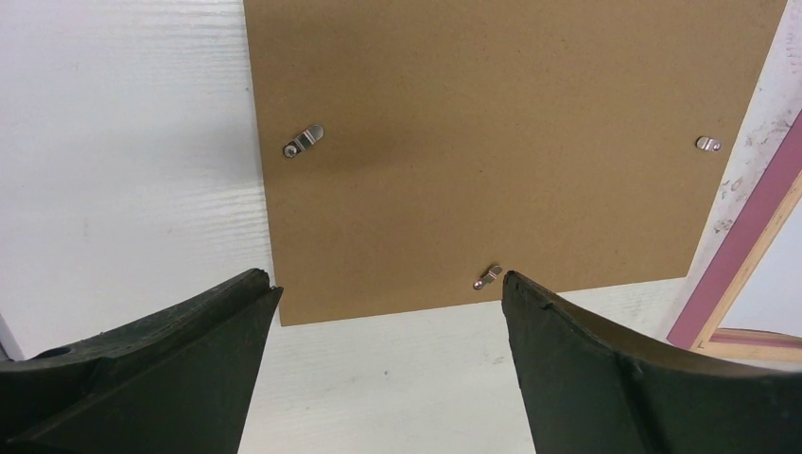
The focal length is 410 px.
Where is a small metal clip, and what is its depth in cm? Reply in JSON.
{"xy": [310, 136], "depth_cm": 20.8}
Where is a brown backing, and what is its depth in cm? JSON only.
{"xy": [514, 113], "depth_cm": 22.9}
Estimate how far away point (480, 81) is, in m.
0.217
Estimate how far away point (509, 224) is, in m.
0.258
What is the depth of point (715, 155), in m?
0.273
